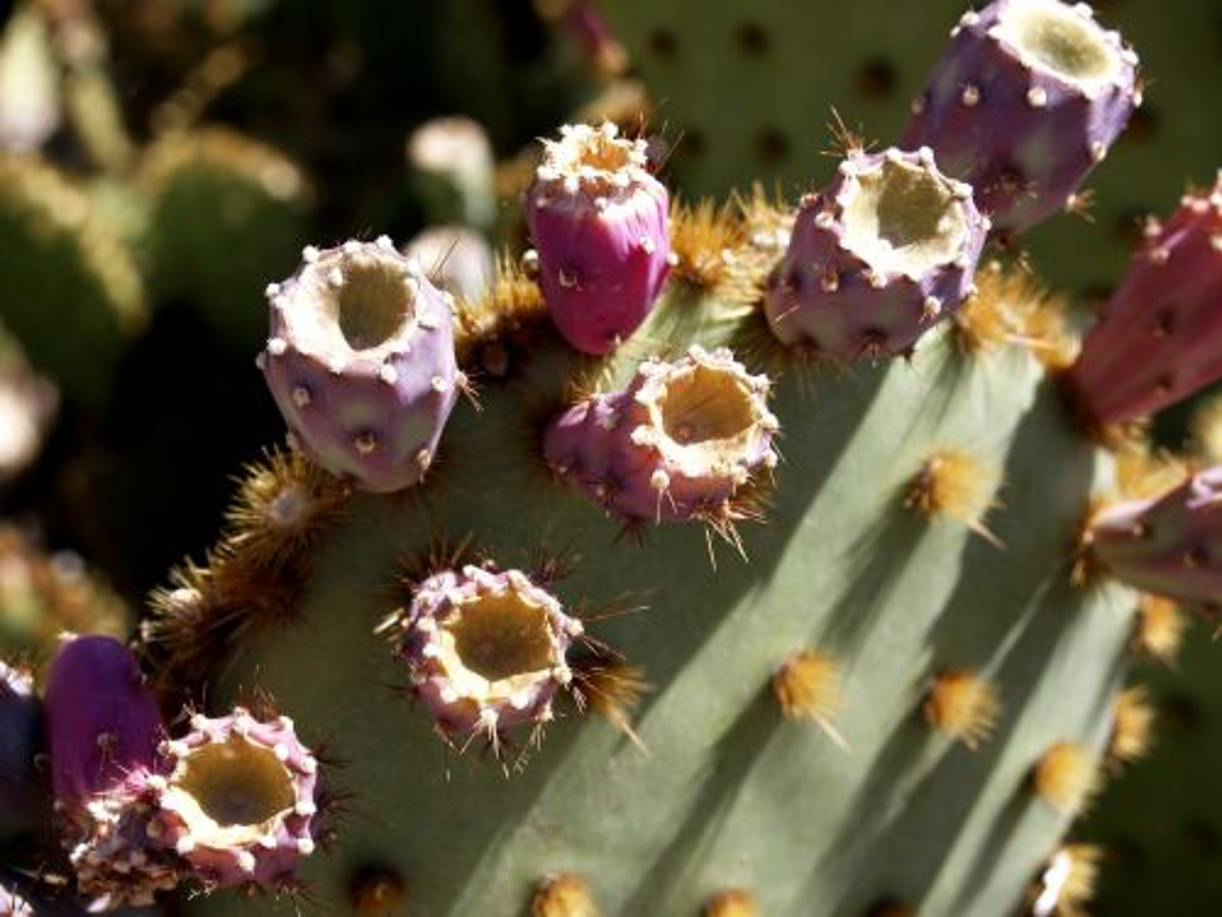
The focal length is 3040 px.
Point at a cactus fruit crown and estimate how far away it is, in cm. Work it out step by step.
Location: (903, 218)
Edge pixels: (841, 204), (966, 233)
Size in the image = √((966 - 841)² + (233 - 204)²) = 128 px
Real size ≈ 2.7 cm
Depth = focal length · real size / size in the image = 3040 · 2.7 / 128 = 64.1 cm
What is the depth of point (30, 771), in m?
0.662
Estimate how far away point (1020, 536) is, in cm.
74.3
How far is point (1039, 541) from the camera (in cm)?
74.6
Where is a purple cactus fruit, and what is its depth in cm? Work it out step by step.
Location: (362, 363)
Edge pixels: (343, 245), (387, 490)
Size in the image = √((387 - 343)² + (490 - 245)²) = 249 px
Real size ≈ 4.9 cm
Depth = focal length · real size / size in the image = 3040 · 4.9 / 249 = 59.8 cm
